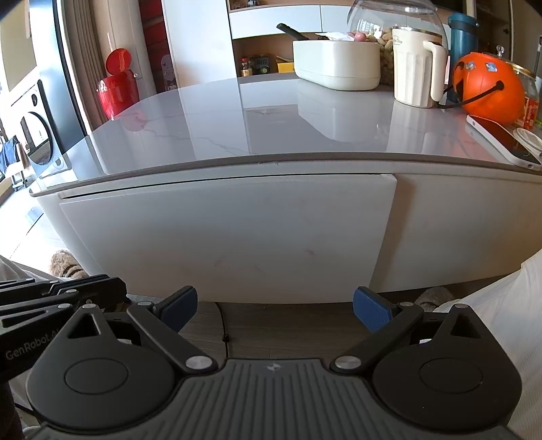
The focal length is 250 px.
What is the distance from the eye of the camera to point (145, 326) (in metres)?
0.067

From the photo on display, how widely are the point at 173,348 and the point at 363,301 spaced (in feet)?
0.275

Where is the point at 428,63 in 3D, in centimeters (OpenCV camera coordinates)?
(23.5, -25.6, 27.9)

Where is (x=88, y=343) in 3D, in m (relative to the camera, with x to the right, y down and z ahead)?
(-0.053, 0.033, 0.050)

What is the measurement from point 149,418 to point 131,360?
1.8cm

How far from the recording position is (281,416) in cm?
4.0

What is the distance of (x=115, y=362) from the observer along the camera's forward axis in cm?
4.7

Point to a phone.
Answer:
(501, 142)

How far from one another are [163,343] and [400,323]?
0.073 meters

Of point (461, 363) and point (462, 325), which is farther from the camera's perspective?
point (462, 325)

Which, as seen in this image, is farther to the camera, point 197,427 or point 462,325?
point 462,325

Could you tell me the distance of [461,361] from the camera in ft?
0.150

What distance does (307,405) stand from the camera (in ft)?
0.141

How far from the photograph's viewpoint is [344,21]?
1049 mm

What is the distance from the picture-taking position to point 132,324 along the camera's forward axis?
0.072 meters

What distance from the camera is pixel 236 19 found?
1143 mm

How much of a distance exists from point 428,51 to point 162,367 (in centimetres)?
45.6
